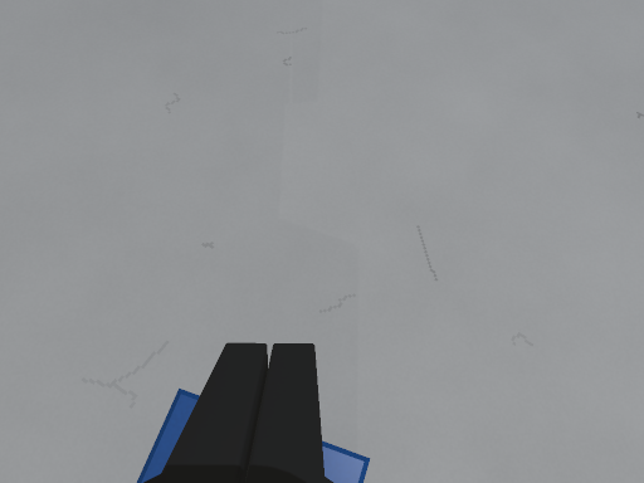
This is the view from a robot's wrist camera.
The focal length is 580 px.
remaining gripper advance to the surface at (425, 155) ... 3in
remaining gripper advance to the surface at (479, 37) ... 5in
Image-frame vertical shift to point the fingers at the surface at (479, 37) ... up
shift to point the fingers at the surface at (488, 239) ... right by 2in, then up by 0in
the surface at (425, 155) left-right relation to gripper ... right
